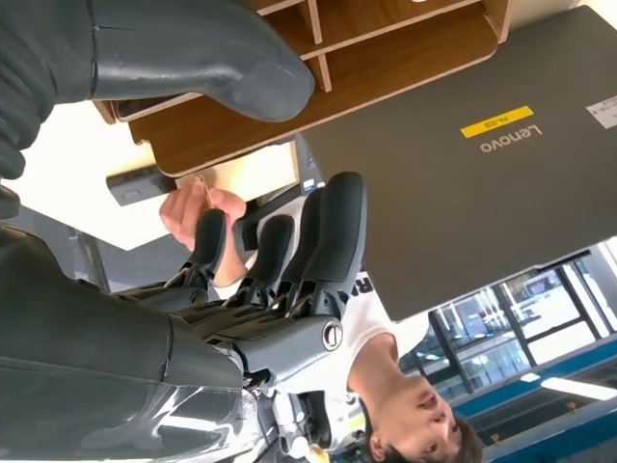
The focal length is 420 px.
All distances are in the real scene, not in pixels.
- Measure pixel column 354, row 22 to pixel column 457, row 152, straight line. Roughly is fine. Reply in plain English.
- Straight-line distance, pixel column 354, row 22 to pixel column 457, row 152: 23 centimeters.
- What is the depth value of pixel column 365, row 153? Roughly is fine. Reply in plain English.
- The camera is separated from pixel column 365, row 153 by 40 centimeters.
- Are the camera and pixel column 205, row 135 more than 9 centimeters apart? Yes or no?
- Yes
- Depth comparison between pixel column 457, row 152 and pixel column 354, row 22: which is farther? Reply in plain English.
- Between pixel column 457, row 152 and pixel column 354, row 22, the object deeper in the scene is pixel column 457, row 152.
- I'd like the distance from the camera to pixel column 363, row 62. Roughly is fine. Reply in plain English.
- The distance between the lens and pixel column 363, row 62 is 22 centimeters.
- Distance between pixel column 363, row 62 and pixel column 598, row 226 please
Roughly is fine. Reply in plain English.
- The actual distance between pixel column 363, row 62 and pixel column 598, row 226 is close to 25 centimeters.
- Can you tell how far pixel column 420, row 158 is from the camera? Roughly is fine. Reply in plain English.
- The estimated depth of pixel column 420, row 158 from the camera is 39 centimeters.
- How much distance separates the camera from pixel column 598, row 226? Roughly is fine. Reply in plain English.
- The range from the camera to pixel column 598, row 226 is 33 centimeters.
